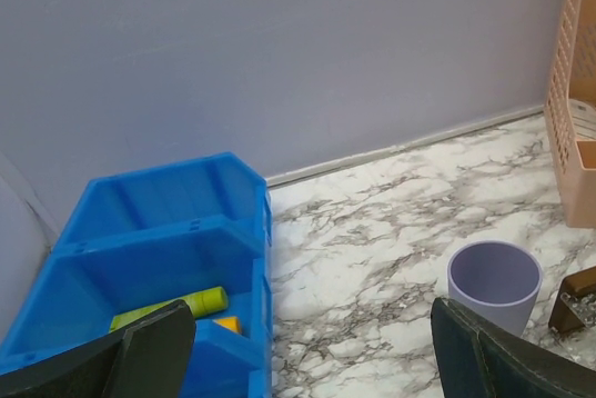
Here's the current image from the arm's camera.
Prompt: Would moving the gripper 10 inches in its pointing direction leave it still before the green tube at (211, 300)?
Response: No.

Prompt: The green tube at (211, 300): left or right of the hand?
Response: That's left.

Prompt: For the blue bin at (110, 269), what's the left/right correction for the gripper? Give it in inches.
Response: 10.0 inches left, approximately.

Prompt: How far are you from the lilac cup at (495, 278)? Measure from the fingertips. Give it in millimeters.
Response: About 315 millimeters.

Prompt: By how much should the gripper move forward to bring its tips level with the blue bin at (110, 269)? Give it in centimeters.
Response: Estimated 23.4 centimeters.

